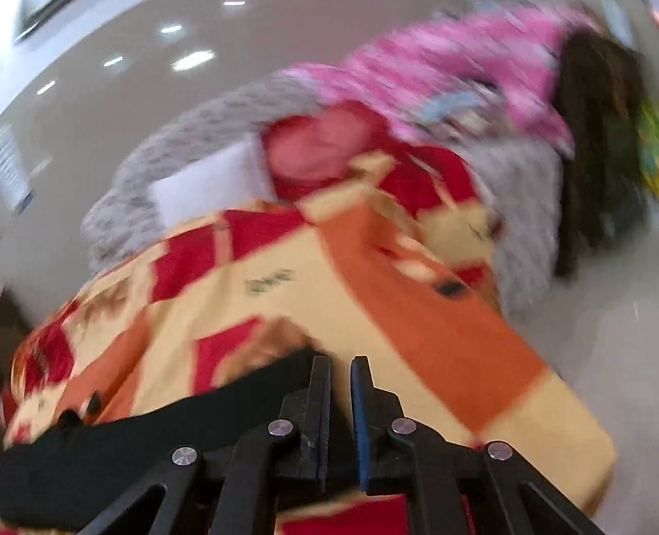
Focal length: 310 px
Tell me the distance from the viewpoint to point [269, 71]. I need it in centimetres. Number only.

117.7

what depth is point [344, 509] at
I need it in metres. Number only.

0.128

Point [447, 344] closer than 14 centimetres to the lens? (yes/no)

No

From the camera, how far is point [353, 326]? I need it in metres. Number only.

0.259

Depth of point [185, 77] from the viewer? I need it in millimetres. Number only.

1091

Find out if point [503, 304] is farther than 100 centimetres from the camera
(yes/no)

No

